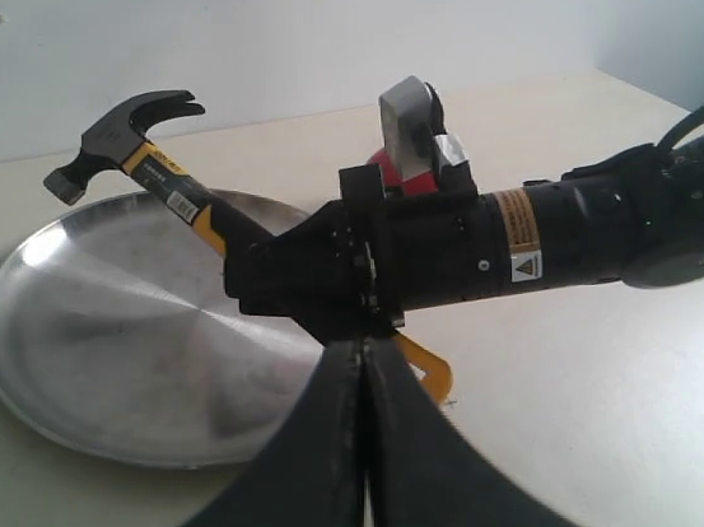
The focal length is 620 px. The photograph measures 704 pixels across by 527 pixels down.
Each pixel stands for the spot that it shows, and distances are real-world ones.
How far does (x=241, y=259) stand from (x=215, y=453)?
0.118m

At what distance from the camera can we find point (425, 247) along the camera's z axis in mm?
275

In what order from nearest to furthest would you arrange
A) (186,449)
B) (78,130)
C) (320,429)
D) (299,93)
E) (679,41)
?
(320,429)
(186,449)
(78,130)
(299,93)
(679,41)

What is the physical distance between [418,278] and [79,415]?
20.9cm

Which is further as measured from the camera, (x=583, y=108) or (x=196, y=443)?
(x=583, y=108)

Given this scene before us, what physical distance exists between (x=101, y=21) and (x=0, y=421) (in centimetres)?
34.8

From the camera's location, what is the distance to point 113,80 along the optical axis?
22.39 inches

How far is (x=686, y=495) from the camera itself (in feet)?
1.254

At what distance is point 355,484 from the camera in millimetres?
75

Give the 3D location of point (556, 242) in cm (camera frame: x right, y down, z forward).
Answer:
(8.9, -0.9, 27.4)

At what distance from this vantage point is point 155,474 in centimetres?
33.8

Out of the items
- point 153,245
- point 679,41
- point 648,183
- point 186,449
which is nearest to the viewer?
point 648,183

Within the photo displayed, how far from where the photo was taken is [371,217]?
276 mm

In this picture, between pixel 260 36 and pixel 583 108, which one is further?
pixel 583 108

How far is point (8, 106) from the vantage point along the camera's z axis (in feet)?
1.738

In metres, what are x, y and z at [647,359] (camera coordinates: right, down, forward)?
(0.218, 0.070, 0.474)

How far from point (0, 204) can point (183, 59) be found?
21.2cm

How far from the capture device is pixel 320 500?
6.9cm

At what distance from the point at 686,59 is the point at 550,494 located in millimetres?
1140

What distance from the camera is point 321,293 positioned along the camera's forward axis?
283mm

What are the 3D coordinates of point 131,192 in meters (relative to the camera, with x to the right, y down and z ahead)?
(-0.181, -0.058, 0.514)

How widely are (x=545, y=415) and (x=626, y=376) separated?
8.4 centimetres

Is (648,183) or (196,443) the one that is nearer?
(648,183)
